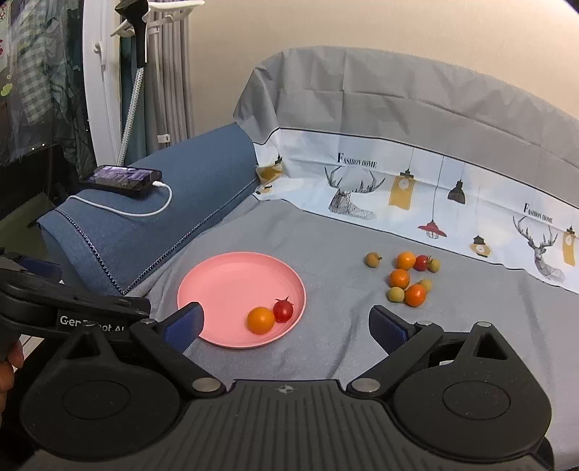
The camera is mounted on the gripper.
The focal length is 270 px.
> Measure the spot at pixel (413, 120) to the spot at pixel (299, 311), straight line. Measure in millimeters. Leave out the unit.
572
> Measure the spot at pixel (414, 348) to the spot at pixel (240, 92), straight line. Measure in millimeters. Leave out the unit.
1095
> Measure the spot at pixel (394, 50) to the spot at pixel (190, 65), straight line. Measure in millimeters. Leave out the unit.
831
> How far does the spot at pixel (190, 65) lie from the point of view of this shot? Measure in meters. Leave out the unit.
0.940
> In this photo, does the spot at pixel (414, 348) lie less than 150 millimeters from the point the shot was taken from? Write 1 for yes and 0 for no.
1
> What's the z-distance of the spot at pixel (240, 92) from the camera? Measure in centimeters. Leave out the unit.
94.2
